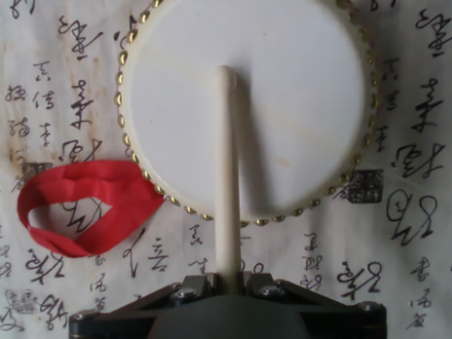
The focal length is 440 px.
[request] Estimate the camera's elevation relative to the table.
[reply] The camera is 37.9 centimetres above the table.
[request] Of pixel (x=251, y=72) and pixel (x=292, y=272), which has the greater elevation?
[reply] The one that's higher is pixel (x=251, y=72).
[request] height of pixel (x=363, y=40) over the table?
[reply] Pixel (x=363, y=40) is 10.8 centimetres above the table.
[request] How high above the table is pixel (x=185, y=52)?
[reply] Relative to the table, the height of pixel (x=185, y=52) is 11.5 centimetres.
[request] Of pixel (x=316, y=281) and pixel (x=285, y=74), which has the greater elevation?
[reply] The one that's higher is pixel (x=285, y=74).
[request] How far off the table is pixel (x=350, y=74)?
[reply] Pixel (x=350, y=74) is 11.3 centimetres above the table.
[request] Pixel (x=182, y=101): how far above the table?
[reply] Relative to the table, the height of pixel (x=182, y=101) is 11.5 centimetres.
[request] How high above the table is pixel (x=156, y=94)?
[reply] Relative to the table, the height of pixel (x=156, y=94) is 11.4 centimetres.
